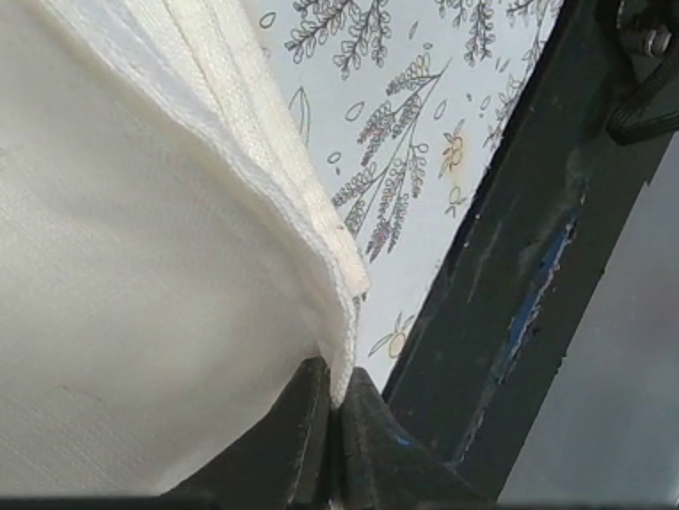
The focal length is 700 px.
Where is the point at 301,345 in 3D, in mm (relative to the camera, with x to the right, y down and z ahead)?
(-9, 21, 156)

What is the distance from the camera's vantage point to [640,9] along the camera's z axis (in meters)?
0.279

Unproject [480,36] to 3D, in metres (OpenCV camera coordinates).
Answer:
(0.043, -0.066, 0.214)

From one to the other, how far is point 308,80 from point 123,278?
66 millimetres

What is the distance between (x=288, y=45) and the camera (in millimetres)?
162

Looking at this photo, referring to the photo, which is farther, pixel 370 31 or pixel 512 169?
pixel 512 169

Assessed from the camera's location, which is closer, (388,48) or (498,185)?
(388,48)

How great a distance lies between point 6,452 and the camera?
13.1cm

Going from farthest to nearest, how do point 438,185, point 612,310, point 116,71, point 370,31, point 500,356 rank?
point 612,310 → point 500,356 → point 438,185 → point 370,31 → point 116,71

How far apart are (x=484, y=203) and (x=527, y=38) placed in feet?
0.182

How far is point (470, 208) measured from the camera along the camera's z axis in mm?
237

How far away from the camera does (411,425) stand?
250 millimetres

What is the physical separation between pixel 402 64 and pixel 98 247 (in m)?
0.100

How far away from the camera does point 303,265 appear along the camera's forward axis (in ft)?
0.509

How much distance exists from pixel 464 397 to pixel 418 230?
8.7 cm

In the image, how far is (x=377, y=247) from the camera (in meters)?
0.206

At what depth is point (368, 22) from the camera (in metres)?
0.179

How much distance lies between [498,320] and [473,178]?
0.223 ft

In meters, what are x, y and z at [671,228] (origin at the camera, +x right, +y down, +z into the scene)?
(0.188, -0.015, 0.394)

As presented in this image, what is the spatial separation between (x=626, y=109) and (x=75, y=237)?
9.32 inches

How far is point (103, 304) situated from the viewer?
0.448 ft

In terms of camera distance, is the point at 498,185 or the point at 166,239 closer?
the point at 166,239

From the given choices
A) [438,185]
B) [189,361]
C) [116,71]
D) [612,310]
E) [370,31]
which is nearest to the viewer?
[116,71]
